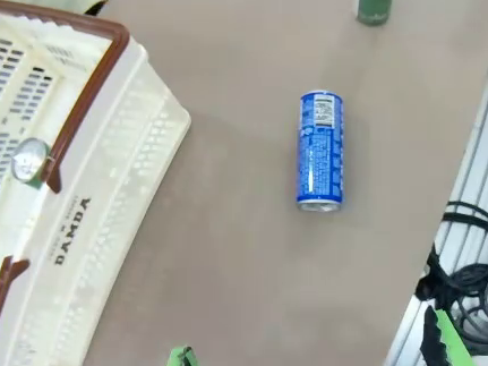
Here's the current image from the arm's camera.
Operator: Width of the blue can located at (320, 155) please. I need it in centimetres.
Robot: 4.8 cm, roughly.
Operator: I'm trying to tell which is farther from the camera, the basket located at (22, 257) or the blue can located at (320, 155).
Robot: The blue can is the more distant one.
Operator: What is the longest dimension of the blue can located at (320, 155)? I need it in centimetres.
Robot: I'd say 13.3 cm.
